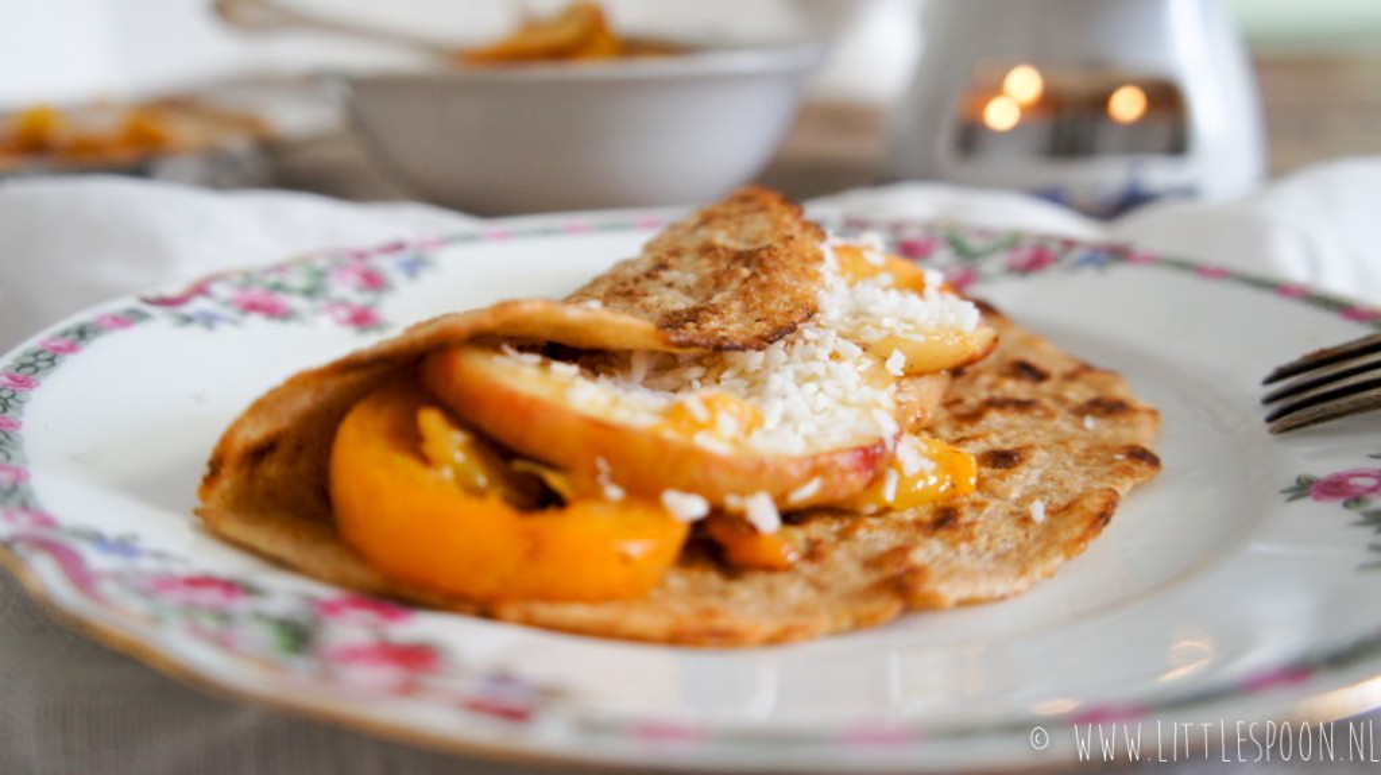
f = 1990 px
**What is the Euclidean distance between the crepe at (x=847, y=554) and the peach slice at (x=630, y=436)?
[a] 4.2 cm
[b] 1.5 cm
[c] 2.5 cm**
[a]

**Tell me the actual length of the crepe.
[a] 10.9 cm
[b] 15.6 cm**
[b]

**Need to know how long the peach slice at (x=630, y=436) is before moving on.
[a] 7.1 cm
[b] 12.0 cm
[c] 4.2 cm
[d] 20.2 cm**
[a]

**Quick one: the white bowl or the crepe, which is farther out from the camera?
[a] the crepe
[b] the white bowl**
[b]

